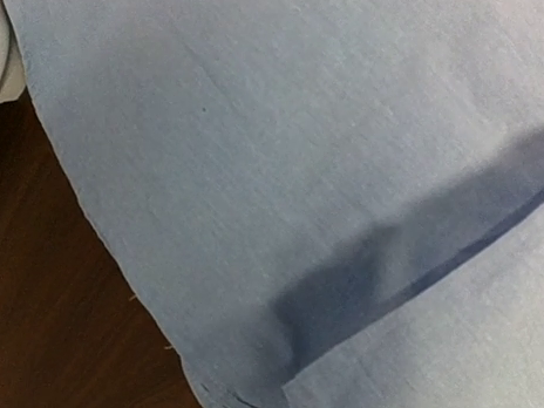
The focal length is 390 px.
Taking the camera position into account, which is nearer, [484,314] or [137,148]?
[484,314]

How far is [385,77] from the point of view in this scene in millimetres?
131

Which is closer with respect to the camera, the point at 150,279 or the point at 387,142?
the point at 387,142

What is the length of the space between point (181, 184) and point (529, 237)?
0.430 feet

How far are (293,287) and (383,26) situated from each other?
0.101 meters

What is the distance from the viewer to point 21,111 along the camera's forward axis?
0.612ft

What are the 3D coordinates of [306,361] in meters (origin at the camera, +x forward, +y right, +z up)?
(0.139, 0.013, -0.059)

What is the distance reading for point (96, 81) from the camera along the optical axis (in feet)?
0.533

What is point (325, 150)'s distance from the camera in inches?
5.37

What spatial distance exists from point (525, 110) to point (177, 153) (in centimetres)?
13.1

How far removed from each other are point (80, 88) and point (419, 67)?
14.5 cm

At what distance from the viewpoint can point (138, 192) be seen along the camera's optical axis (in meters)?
0.158

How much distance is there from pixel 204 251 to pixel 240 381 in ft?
0.178

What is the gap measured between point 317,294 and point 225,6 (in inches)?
4.66

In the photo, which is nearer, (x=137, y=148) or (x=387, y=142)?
(x=387, y=142)

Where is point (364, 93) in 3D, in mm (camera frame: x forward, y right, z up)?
(133, 32, 39)

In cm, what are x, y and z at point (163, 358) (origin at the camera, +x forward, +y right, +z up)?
(16.3, -4.9, -6.8)

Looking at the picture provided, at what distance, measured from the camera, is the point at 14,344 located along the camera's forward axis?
0.634 ft

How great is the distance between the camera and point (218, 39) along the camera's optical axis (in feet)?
0.483

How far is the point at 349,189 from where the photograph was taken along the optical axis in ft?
0.440

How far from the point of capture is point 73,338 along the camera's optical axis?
178mm
